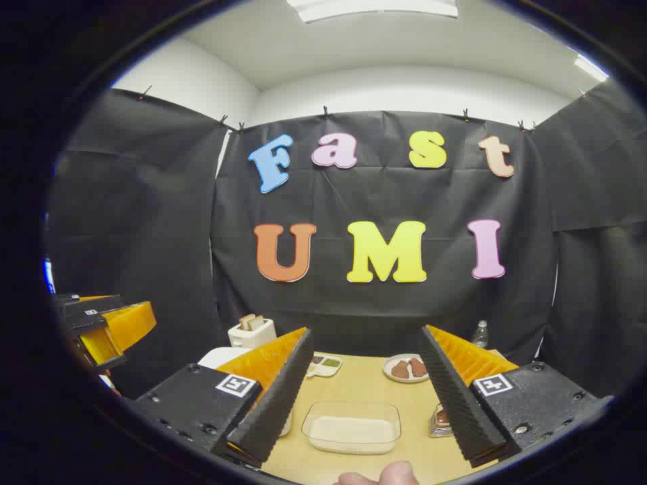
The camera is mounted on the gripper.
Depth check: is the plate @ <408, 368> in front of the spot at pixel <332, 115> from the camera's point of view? Yep
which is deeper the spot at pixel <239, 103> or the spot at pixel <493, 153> spot at pixel <239, 103>
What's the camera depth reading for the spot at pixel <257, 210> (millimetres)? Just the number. 1093
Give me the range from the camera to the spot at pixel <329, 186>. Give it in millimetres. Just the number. 1042
